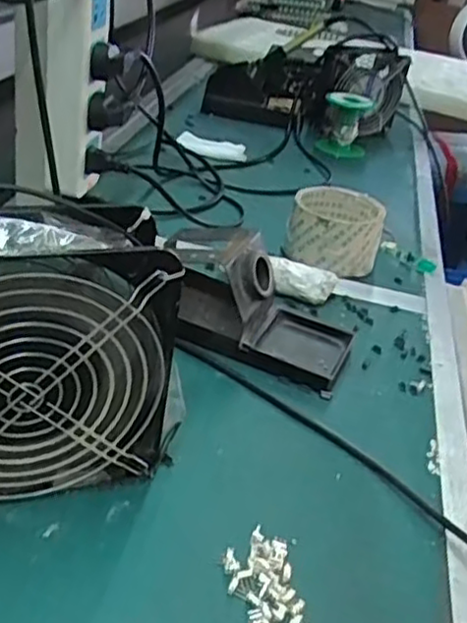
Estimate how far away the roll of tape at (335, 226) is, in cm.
64.4
